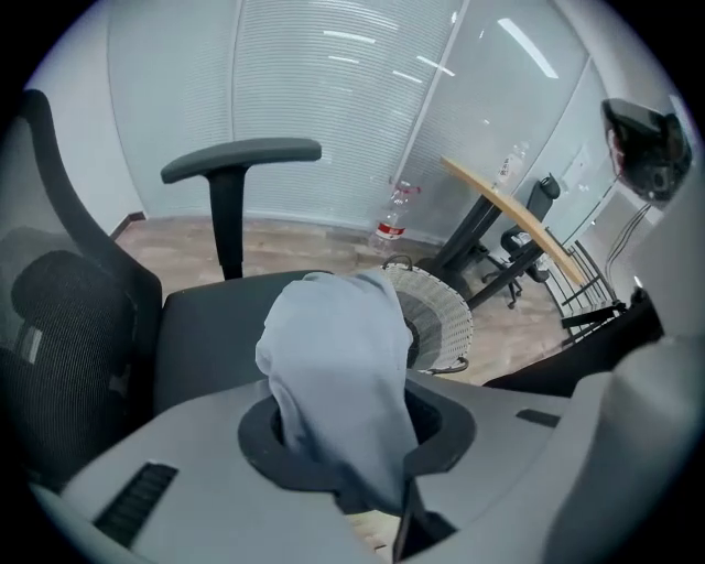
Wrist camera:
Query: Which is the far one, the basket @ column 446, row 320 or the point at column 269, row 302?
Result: the basket @ column 446, row 320
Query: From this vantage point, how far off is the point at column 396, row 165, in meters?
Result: around 0.981 meters
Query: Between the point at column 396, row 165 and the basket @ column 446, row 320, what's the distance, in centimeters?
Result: around 103.2 centimeters
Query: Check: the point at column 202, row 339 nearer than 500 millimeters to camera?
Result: yes
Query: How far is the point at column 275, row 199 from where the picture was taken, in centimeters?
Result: around 110.9 centimeters
